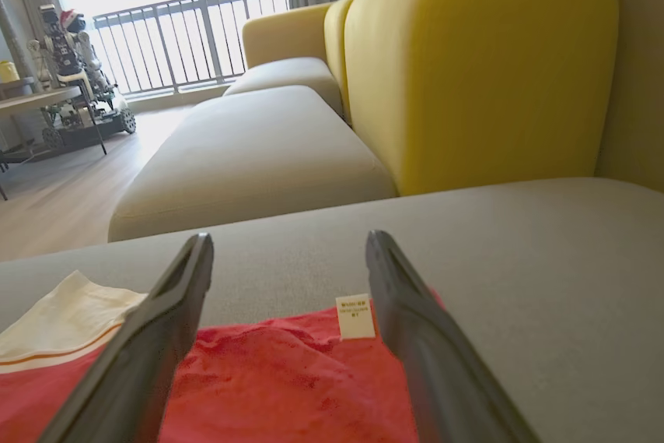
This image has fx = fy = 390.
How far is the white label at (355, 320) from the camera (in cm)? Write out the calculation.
True span ≈ 3.4 cm
Endpoints: (352, 296), (358, 338)
Span in the image = √((358 − 352)² + (338 − 296)²) = 42 px
Distance from the camera = focal length × true span / span in the image = 390 × 3.4 / 42 = 31.6 cm
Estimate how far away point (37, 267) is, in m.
0.49
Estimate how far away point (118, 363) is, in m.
0.07
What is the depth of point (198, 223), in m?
0.72
